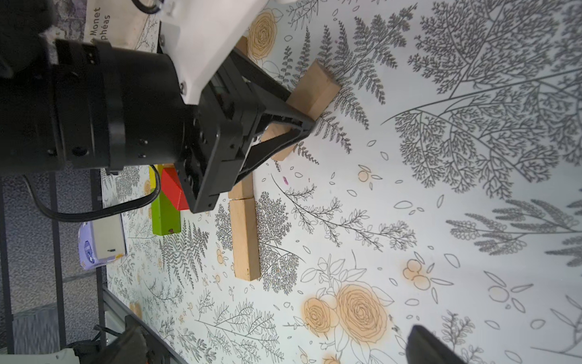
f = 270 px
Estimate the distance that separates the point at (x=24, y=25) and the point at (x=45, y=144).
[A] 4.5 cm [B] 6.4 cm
A
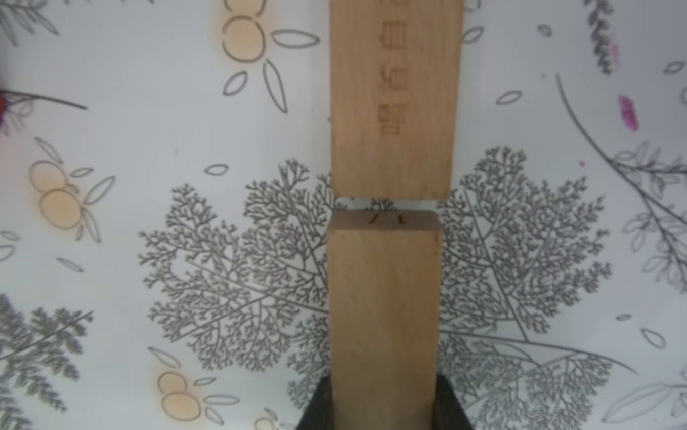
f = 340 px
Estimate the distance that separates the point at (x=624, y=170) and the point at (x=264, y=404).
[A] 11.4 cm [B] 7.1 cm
A
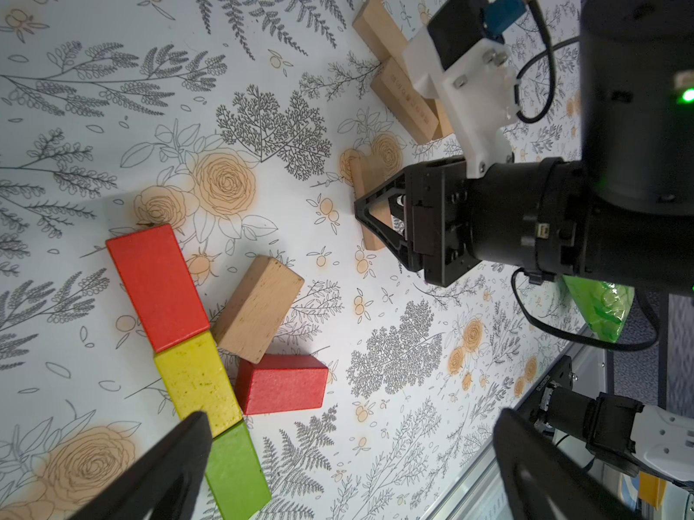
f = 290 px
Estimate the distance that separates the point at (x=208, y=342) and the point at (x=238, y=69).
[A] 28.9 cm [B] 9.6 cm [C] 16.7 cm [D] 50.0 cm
C
